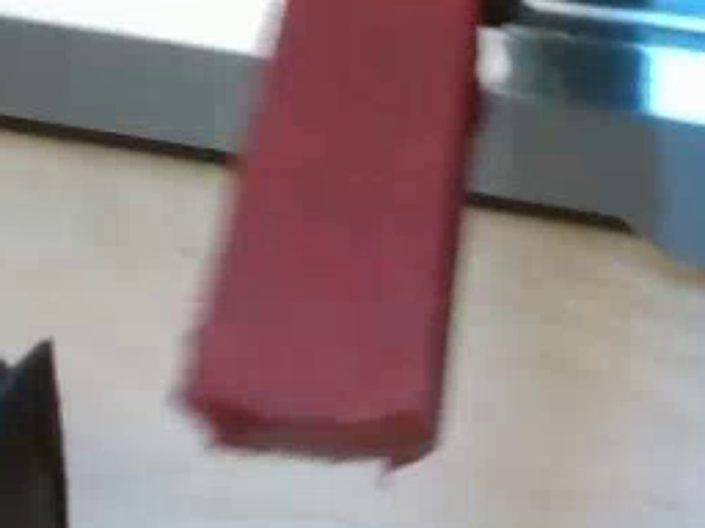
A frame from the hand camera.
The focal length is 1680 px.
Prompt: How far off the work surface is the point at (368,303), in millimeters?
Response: 154

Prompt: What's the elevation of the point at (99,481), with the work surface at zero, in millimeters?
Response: 0

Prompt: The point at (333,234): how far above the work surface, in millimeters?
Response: 153

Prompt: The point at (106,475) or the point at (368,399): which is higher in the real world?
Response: point at (368,399)

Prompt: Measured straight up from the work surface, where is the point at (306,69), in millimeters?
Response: 153

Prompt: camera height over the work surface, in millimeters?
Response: 281

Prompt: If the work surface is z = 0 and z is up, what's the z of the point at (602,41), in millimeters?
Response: 54

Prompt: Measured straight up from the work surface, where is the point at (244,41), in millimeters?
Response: 51

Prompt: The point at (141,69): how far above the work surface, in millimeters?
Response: 42

